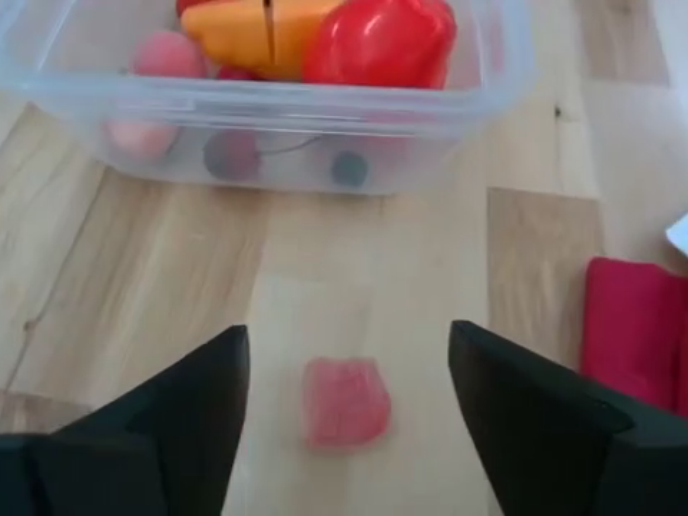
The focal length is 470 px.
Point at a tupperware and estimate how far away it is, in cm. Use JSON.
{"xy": [56, 106], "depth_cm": 14.0}
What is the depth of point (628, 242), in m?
0.186
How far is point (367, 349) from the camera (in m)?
0.166
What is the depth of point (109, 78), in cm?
13.3
